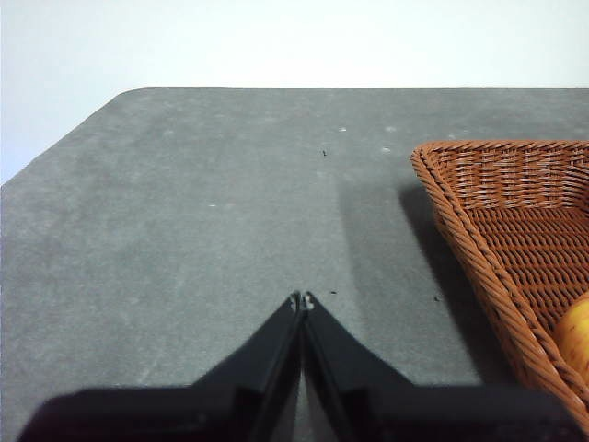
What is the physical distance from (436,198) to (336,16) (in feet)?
1.628

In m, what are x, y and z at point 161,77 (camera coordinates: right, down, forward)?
(-0.241, -0.248, 0.723)

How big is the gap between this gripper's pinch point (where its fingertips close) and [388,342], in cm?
15.5

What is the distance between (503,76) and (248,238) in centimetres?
61.1

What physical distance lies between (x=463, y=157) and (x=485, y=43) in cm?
44.1

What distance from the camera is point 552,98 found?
688 millimetres

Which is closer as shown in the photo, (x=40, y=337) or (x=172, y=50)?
(x=40, y=337)

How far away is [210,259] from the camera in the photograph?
336 millimetres

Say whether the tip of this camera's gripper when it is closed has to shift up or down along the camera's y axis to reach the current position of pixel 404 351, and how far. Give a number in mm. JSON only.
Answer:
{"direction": "down", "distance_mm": 54}

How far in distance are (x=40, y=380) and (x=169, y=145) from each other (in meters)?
0.338

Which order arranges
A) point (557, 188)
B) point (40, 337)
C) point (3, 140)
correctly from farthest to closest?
point (3, 140) > point (557, 188) > point (40, 337)

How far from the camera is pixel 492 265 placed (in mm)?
232

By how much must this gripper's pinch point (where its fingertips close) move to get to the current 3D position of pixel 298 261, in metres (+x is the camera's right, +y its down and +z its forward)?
(-0.002, 0.006, 0.202)

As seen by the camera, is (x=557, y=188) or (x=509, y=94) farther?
(x=509, y=94)

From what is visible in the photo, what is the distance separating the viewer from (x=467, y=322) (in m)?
0.282

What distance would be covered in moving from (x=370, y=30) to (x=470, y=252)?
0.559m

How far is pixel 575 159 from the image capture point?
37.8 cm

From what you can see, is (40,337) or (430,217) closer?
(40,337)

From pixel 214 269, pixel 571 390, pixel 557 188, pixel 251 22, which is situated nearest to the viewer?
pixel 571 390

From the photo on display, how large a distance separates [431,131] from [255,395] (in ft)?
1.821

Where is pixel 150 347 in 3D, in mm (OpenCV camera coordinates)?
(-95, 79, 263)

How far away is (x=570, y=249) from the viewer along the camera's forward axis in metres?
0.331

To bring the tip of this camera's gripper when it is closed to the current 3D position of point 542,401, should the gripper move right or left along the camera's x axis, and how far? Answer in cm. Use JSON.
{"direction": "right", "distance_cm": 3.1}

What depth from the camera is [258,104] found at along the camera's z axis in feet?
2.185

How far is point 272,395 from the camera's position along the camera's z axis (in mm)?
82

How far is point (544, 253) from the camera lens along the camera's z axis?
0.327m

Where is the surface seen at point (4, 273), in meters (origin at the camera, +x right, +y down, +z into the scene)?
(-0.228, 0.039, 0.322)
